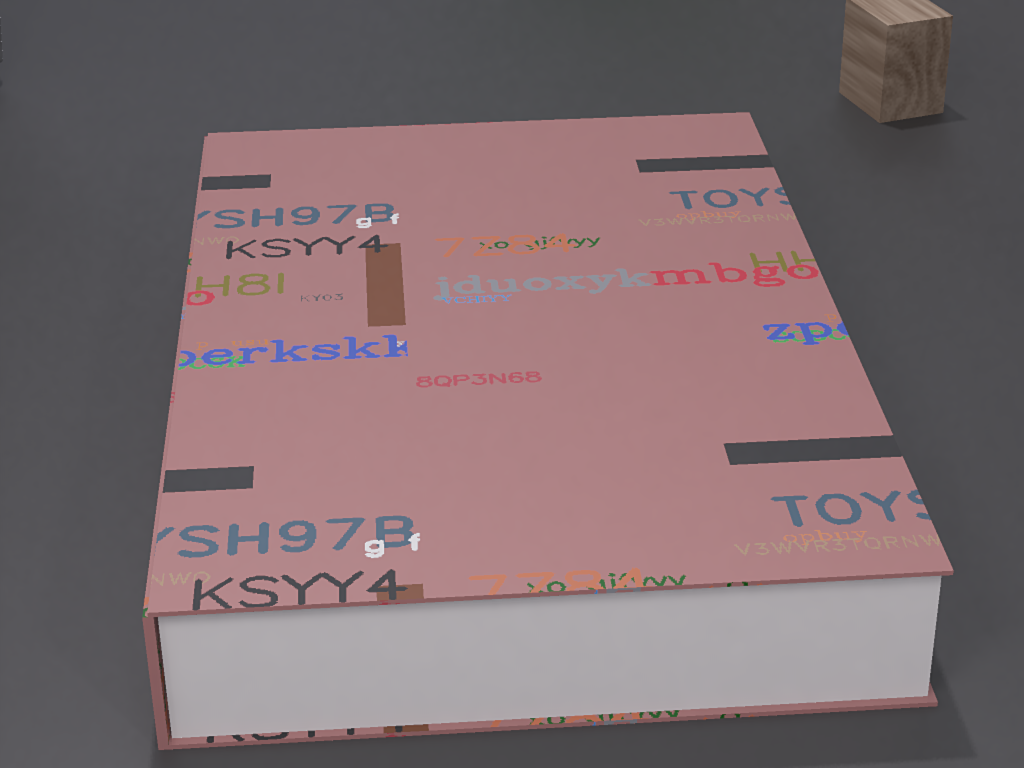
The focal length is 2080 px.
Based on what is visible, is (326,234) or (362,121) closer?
(326,234)

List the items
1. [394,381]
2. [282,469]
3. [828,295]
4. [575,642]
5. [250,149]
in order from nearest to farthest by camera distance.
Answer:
[575,642] → [282,469] → [394,381] → [828,295] → [250,149]

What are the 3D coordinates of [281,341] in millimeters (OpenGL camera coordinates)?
(-51, 9, -462)

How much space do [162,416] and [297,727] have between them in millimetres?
125

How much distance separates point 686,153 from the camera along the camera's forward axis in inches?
21.59

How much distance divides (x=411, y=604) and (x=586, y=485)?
0.159ft

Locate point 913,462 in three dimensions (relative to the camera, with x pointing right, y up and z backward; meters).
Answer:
(0.092, -0.018, -0.476)

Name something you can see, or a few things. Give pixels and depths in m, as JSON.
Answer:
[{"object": "block", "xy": [895, 57], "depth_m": 0.635}]

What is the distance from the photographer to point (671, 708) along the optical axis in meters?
0.399

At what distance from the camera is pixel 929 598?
390 millimetres

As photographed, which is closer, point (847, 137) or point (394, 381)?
point (394, 381)

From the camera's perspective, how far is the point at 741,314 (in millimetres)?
471

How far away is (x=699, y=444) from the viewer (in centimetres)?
42.3

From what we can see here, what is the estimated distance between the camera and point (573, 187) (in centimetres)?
53.1

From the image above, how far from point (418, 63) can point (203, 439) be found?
0.957 ft

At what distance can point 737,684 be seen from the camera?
15.62 inches

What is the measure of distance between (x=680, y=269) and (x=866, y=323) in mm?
68

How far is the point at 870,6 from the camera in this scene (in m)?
0.643
